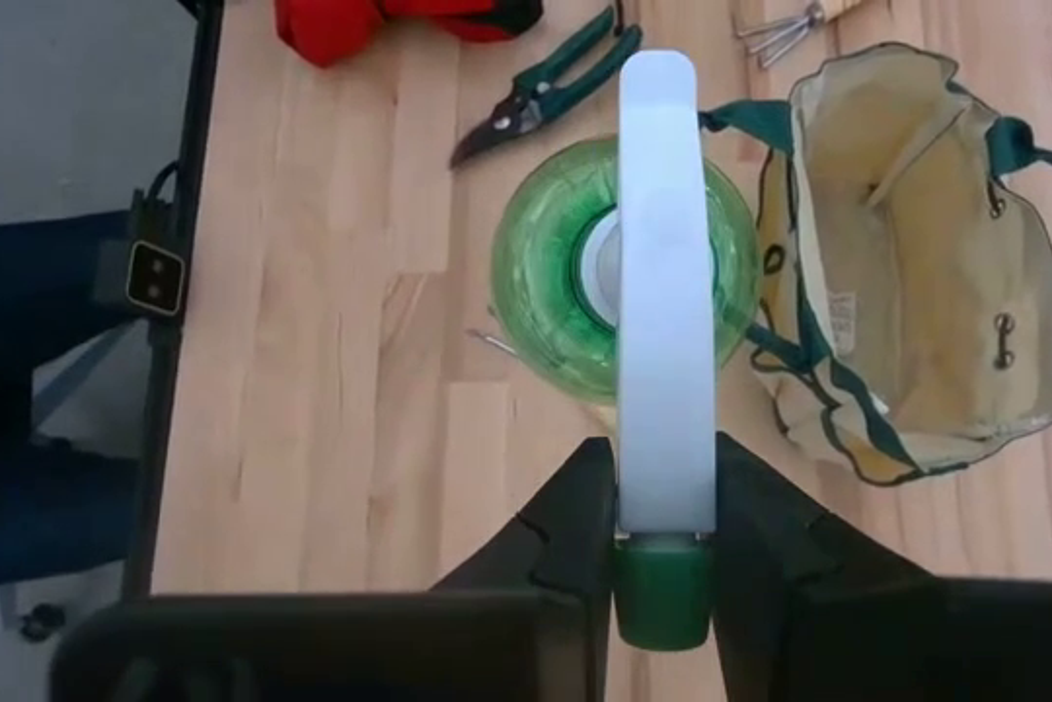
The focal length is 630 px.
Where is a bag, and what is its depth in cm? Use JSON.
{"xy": [918, 357], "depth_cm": 38.9}
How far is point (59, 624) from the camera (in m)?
1.22
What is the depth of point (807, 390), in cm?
33.0
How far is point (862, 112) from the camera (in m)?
0.34
